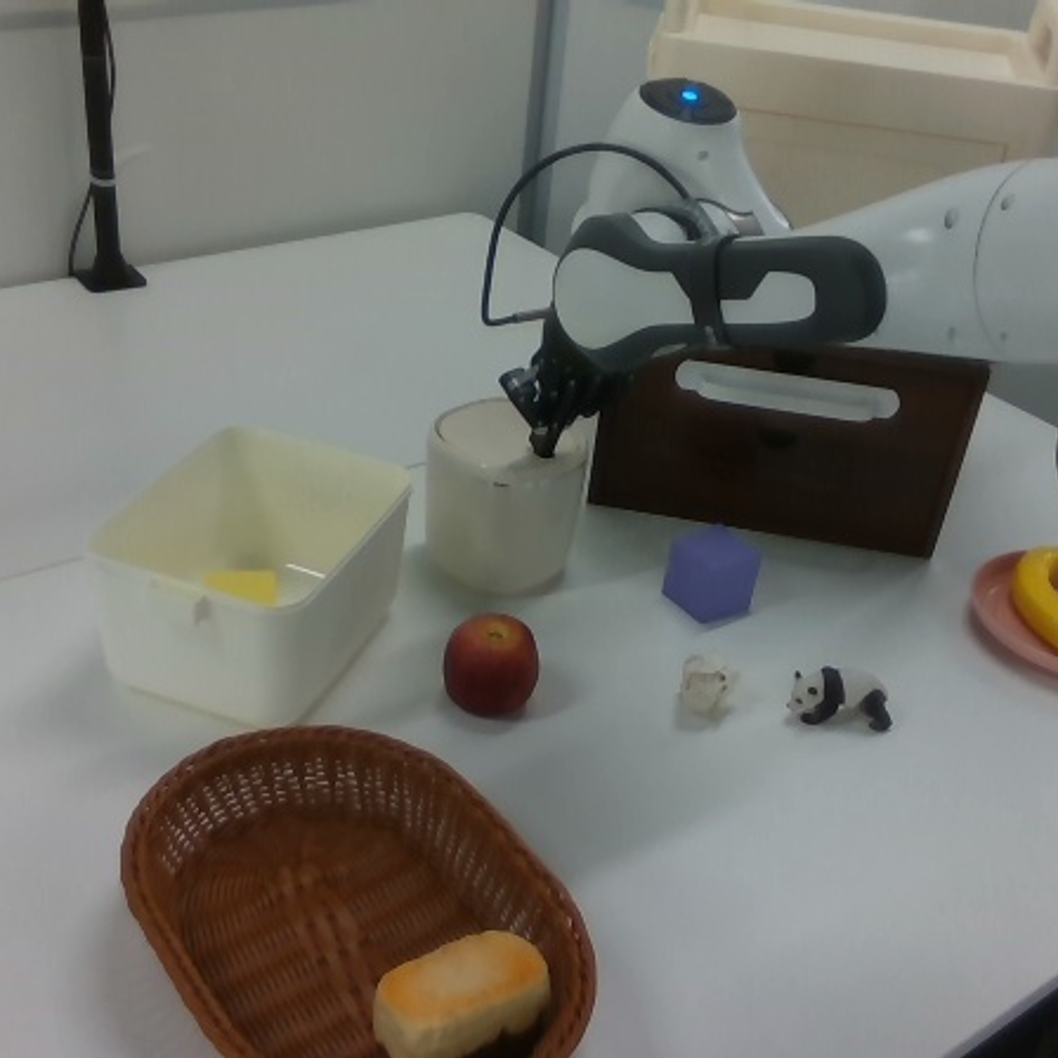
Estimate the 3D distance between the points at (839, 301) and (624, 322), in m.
0.16
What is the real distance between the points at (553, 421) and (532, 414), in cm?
3.0
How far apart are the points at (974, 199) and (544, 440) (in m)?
0.52
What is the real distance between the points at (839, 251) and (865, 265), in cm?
1.7
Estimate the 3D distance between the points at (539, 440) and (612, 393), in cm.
7.5
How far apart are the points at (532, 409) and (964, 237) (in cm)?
47.3
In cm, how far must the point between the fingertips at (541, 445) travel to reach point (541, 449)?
1.4
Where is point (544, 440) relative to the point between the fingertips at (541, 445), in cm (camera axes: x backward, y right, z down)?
2.0, 0.2, -0.2
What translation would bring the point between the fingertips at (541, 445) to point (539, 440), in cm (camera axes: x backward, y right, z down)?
2.1, -0.3, -0.2
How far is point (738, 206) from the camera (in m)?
0.97
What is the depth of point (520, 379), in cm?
116.2
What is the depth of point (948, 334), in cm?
79.8
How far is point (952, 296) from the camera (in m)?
0.78
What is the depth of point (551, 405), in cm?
119.8
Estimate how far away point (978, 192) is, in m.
0.78
